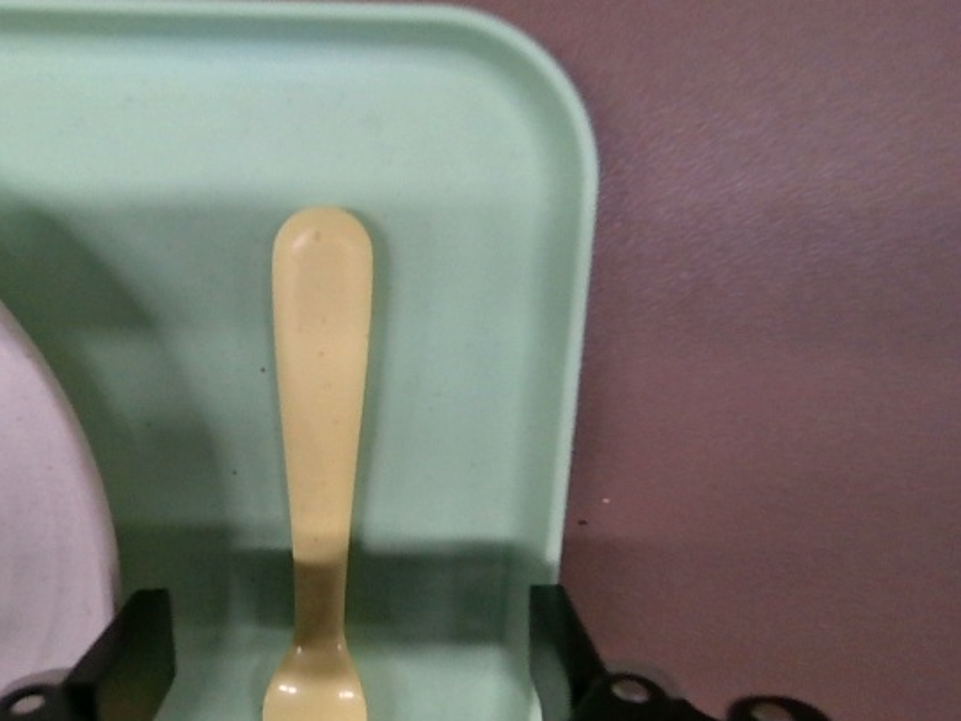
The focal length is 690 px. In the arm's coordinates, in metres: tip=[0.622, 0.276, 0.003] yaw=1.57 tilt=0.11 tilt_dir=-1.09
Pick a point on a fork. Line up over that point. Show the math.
Fork: at (322, 409)
Going straight down, the gripper lands at: (351, 608)
Error right in the picture ≈ -0.004 m
Error up in the picture ≈ 0.050 m
Picture right, in the arm's axes = (cos(yaw), sin(yaw)) = (cos(1.57), sin(1.57)) = (0.001, 1.000)
Picture up, in the arm's axes = (-sin(yaw), cos(yaw)) = (-1.000, 0.001)
Move = error right × picture right + error up × picture up = -0.004 × (0.001, 1.000) + 0.050 × (-1.000, 0.001) = (-0.050, -0.004) m
Target = tip + move = (0.622, 0.276) + (-0.050, -0.004) = (0.572, 0.272) m
Distance to move = √((-0.050)² + (-0.004)²) = 0.050 m
Lined up before moving (within 0.02 m)? 0.050 ≥ 0.02, so no
